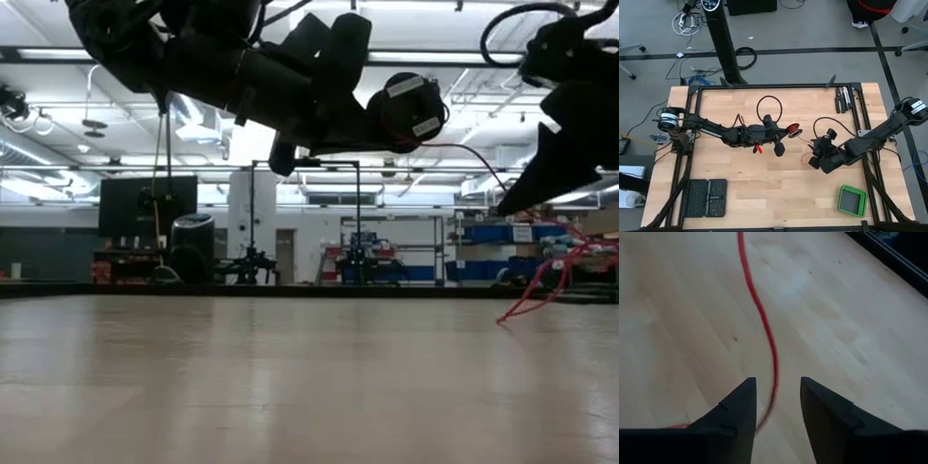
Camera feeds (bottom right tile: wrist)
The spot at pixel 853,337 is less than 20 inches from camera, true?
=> yes
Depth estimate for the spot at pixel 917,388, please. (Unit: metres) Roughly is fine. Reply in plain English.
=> Along the camera's viewing axis, the spot at pixel 917,388 is 0.26 metres out.
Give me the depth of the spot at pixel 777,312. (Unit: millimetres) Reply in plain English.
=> The range from the camera to the spot at pixel 777,312 is 267 millimetres.
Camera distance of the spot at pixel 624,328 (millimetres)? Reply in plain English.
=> Relative to the camera, the spot at pixel 624,328 sits at a depth of 205 millimetres.
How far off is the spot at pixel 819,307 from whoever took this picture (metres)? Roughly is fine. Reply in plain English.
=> From the viewpoint of this photo, the spot at pixel 819,307 is 0.29 metres away.
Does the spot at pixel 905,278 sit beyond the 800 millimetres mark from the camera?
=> no
